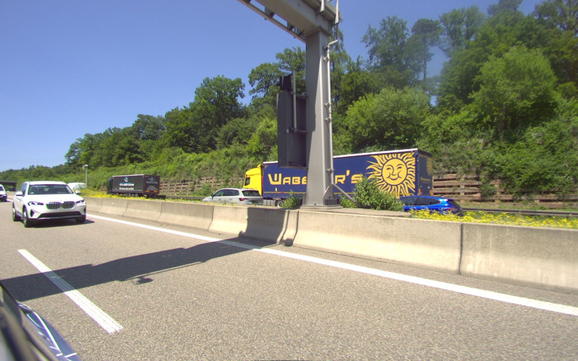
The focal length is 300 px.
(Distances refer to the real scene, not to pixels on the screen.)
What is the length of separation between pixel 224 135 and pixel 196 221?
226ft

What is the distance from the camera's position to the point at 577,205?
20385 millimetres

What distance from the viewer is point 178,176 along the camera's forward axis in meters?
57.1

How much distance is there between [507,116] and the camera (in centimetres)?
2447

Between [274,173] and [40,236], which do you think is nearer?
[40,236]

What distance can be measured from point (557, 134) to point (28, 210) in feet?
105

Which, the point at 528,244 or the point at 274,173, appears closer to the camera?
the point at 528,244

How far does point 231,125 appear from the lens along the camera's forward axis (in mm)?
75619

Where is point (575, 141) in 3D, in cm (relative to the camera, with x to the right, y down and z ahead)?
(2070, -262, 2140)

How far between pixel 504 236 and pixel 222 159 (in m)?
46.5

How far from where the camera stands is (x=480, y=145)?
25.2m

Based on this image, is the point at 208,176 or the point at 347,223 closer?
the point at 347,223

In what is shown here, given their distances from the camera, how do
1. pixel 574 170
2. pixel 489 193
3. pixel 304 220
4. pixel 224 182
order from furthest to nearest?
pixel 224 182
pixel 489 193
pixel 574 170
pixel 304 220

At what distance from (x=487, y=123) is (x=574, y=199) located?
8.09 meters

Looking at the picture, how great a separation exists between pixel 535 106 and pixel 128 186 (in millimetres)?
54290

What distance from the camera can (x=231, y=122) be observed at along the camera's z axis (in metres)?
74.7

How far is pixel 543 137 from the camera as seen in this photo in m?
22.6

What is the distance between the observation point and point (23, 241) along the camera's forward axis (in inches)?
321

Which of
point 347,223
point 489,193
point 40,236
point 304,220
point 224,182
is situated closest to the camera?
point 347,223

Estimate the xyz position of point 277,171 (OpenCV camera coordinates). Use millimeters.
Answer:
(-593, -704, 25605)

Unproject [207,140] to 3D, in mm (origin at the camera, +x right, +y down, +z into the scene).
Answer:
(-19900, -9788, 77743)

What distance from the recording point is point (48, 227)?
36.5 ft

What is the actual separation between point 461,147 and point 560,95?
7164 millimetres
